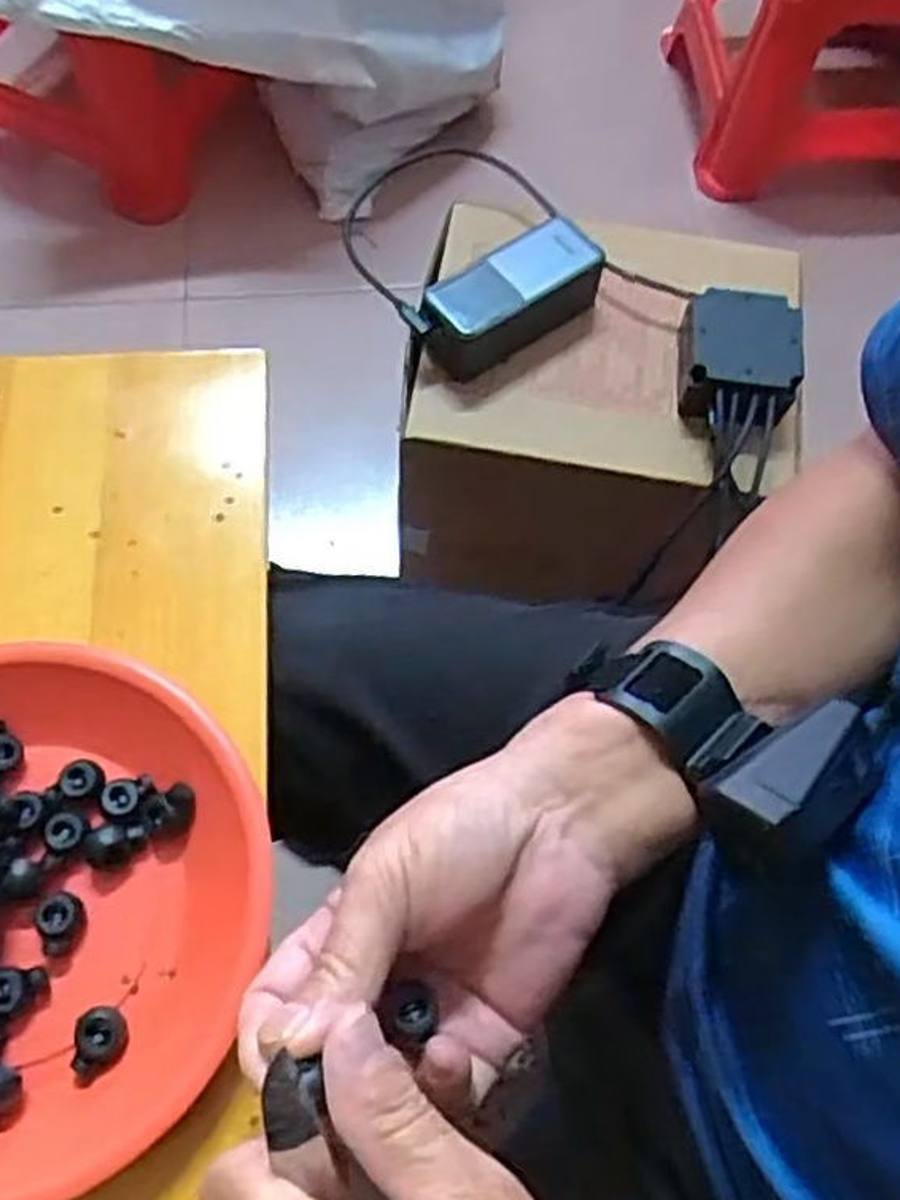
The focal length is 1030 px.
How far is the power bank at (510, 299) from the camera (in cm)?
75.2
